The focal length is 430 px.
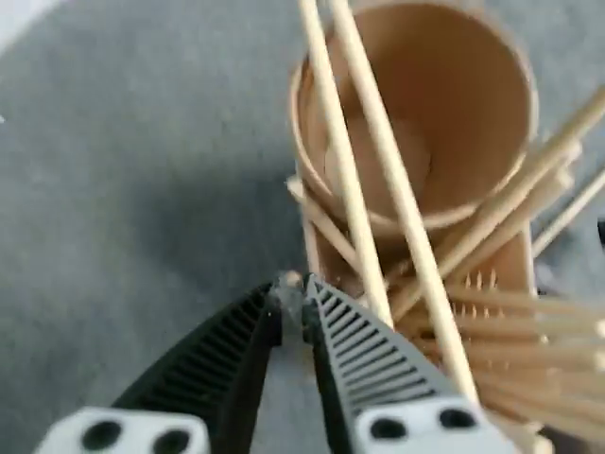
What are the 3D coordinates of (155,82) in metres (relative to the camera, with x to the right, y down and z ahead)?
(-0.118, -0.115, 0.343)

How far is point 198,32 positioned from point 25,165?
175 mm

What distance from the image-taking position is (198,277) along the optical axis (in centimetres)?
31.0

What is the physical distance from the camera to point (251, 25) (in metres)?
0.345

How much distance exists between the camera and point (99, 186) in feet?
1.086

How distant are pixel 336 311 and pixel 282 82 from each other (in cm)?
25.8

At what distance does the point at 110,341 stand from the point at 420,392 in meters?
0.282

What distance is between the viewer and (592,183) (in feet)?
0.971

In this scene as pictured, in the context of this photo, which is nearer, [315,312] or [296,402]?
[315,312]

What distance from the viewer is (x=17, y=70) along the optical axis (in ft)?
1.173

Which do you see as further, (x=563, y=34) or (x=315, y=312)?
(x=563, y=34)

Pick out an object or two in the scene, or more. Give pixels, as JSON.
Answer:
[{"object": "basket", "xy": [515, 274]}, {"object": "brown paper cup", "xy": [444, 113]}]

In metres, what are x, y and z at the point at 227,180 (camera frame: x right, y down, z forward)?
(-0.057, -0.035, 0.321)

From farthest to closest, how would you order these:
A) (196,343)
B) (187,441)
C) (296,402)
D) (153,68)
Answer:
1. (153,68)
2. (296,402)
3. (196,343)
4. (187,441)

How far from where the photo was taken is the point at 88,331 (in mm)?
312

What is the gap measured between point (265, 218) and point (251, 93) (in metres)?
0.101

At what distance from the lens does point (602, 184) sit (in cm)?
29.5

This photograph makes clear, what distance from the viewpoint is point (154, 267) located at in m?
0.315
